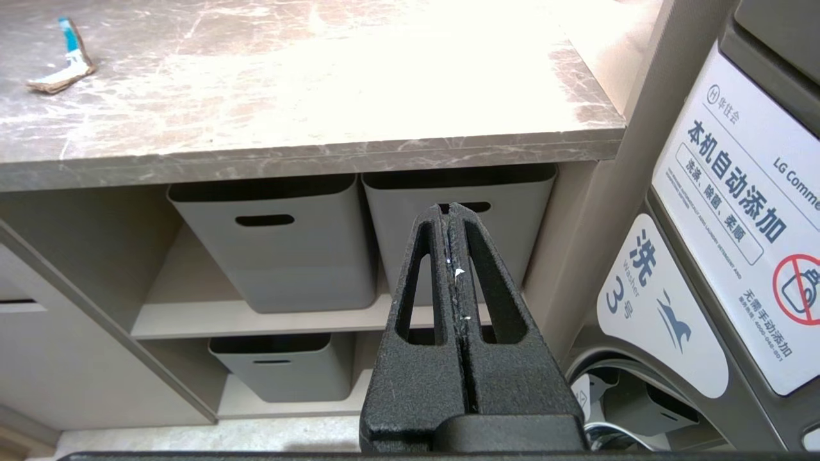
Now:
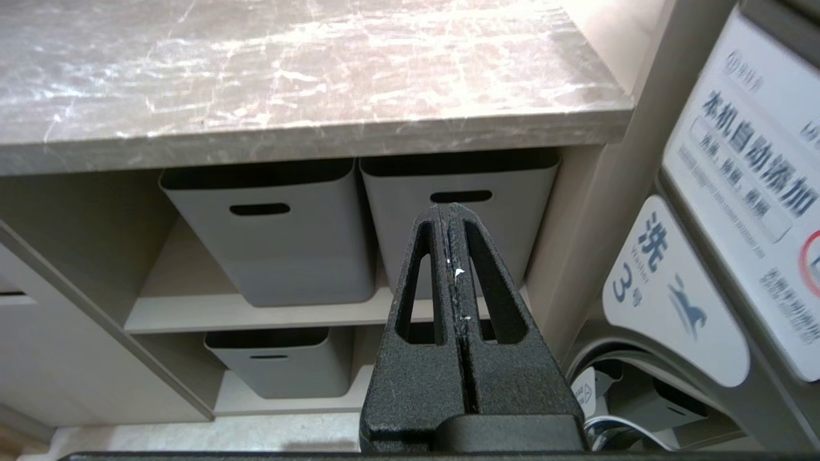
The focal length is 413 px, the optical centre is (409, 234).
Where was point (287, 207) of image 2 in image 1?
[291, 218]
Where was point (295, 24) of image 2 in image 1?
[299, 40]
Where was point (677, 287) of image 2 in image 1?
[665, 301]
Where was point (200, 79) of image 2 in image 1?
[208, 97]
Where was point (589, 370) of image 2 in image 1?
[584, 377]
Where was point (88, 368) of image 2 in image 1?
[94, 373]
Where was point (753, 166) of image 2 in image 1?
[731, 193]
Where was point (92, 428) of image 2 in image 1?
[97, 431]
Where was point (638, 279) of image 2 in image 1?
[629, 292]
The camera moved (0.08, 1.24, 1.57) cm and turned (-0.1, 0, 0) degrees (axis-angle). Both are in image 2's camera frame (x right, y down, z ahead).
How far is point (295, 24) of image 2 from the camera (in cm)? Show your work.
In image 1: (299, 40)
Lens distortion: small
With the camera's turn undone = (299, 40) rotated by (0.1, 0, 0) degrees = (299, 39)
Disparity in y = 39 - 24 = 15 px
Pixels from centre = 39 - 234 = -195 px
Depth = (focal length × move down - pixels from centre × move ahead) / disparity = (413 × 1.24 - (-195) × 1.57) / 15 = (512.12 - (-306.15)) / 15 = 818.27 / 15 = 54.6 cm
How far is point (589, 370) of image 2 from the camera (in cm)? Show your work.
In image 1: (584, 377)
Lens distortion: small
With the camera's turn undone = (584, 377) rotated by (0.1, 0, 0) degrees = (584, 376)
Disparity in y = 376 - 370 = 6 px, too small to triangulate
Depth ≈ 46.0 cm
